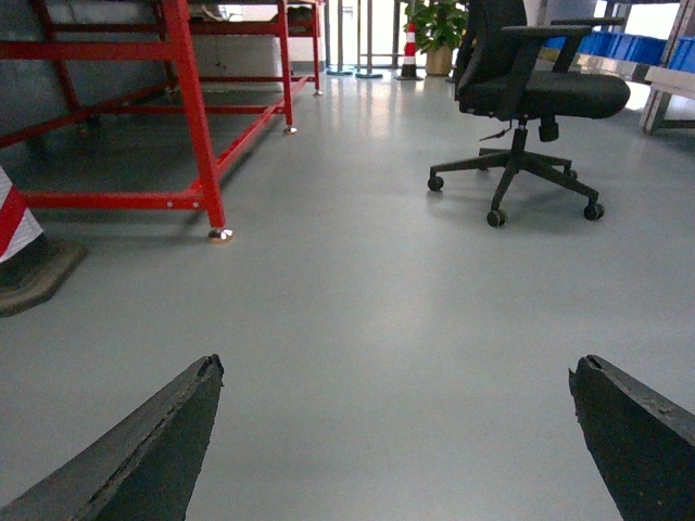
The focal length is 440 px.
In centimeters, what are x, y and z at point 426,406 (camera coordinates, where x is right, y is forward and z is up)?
(13.7, 82.6, -26.2)

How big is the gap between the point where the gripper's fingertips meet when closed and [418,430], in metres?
0.737

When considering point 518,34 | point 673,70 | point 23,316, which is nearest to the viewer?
point 23,316

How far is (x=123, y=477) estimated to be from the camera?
6.8 cm

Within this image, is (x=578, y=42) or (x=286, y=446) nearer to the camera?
(x=286, y=446)

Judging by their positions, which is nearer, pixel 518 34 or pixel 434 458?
pixel 434 458

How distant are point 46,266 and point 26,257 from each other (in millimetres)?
53

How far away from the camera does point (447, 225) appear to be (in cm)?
150.7

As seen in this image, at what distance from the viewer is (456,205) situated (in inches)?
65.45

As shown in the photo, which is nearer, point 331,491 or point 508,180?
point 331,491

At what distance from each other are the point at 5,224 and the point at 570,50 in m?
1.964

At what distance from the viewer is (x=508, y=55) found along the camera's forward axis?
147.9cm

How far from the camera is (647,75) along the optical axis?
2.392 meters

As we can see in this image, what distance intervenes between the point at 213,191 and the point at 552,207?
4.021 feet

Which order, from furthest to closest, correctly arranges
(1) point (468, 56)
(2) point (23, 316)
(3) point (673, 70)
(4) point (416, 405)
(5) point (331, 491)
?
(3) point (673, 70) > (1) point (468, 56) > (2) point (23, 316) > (4) point (416, 405) > (5) point (331, 491)

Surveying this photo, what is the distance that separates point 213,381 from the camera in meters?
0.098

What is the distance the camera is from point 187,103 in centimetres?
117.5

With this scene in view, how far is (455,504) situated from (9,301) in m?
1.124

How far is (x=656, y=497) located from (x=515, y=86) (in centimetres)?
146.0

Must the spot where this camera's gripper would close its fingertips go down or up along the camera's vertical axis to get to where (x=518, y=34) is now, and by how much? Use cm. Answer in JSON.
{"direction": "up", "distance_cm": 70.8}

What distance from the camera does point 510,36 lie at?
1270mm

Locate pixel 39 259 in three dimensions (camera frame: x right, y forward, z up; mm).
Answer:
(-880, 1205, 27)

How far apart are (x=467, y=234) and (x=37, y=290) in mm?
1252

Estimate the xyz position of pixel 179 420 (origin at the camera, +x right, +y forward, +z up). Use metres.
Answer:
(-0.033, 0.083, -0.029)

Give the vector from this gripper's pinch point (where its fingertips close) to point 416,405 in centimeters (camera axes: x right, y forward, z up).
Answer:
(11.0, 72.7, -23.8)

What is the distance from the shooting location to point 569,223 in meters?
1.528

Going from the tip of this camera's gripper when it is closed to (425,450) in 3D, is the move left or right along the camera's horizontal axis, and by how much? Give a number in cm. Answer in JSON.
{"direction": "right", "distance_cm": 11.3}
